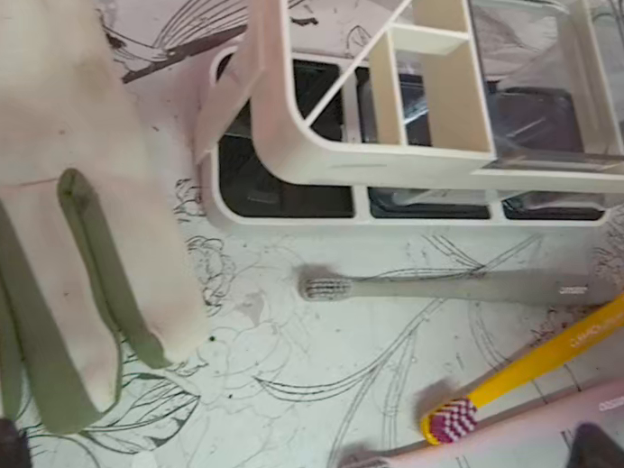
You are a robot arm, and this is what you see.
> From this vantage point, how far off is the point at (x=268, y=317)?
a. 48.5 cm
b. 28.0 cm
b. 28.0 cm
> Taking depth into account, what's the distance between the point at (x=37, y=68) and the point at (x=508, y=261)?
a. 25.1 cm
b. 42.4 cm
a. 25.1 cm
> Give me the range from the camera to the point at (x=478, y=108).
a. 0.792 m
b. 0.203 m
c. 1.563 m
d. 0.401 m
b. 0.203 m
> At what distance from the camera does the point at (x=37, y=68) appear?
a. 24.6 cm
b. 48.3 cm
a. 24.6 cm
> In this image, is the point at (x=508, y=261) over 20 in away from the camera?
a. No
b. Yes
a. No
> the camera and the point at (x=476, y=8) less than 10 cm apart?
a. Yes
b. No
b. No
